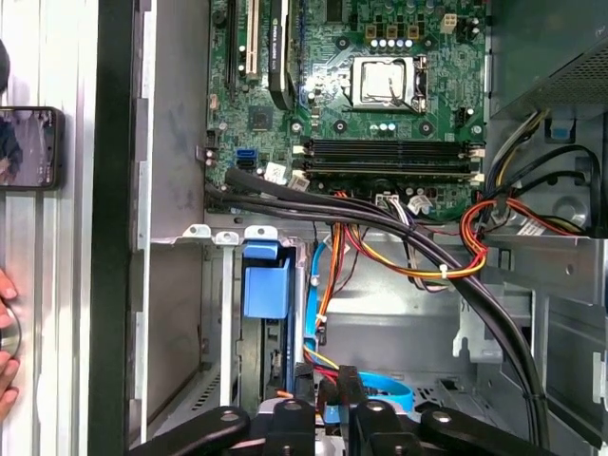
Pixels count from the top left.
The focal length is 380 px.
estimated depth of point (458,180) (centimetres): 31.2
point (429,31) observed depth (centimetres): 32.6
estimated depth of point (300,281) (centimetres): 20.4
point (34,293) camera depth (centimetres): 36.8
shallower of point (37,254) and point (563,352): point (563,352)
point (506,53) z-depth (centimetres): 30.3
